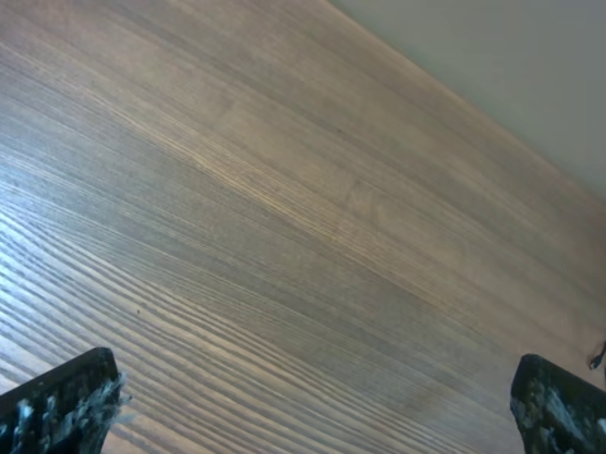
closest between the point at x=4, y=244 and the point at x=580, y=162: the point at x=4, y=244
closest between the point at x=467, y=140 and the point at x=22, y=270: the point at x=22, y=270
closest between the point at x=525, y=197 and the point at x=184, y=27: the point at x=184, y=27
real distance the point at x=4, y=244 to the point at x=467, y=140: 576 mm
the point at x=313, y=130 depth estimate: 481 mm
